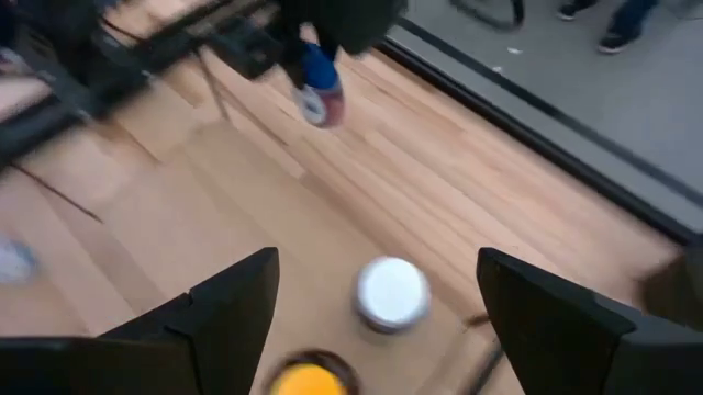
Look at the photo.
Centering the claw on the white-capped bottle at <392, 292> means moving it 0.02 m to the right and 0.10 m down.
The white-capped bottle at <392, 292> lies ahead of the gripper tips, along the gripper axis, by 0.13 m.
